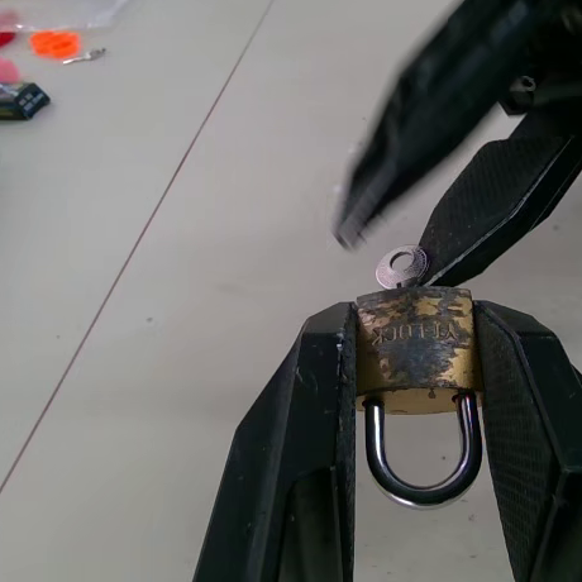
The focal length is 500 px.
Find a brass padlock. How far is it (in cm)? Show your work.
Pixel: (419, 361)
Opposite edges: (419, 287), (419, 507)
Apparent size = 507 - 287 = 220 px
Real size ≈ 3.8 cm
Depth = focal length · real size / apparent size = 500 · 3.8 / 220 = 8.6 cm
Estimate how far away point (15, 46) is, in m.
0.42
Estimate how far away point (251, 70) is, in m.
0.36
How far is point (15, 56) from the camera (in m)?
0.41
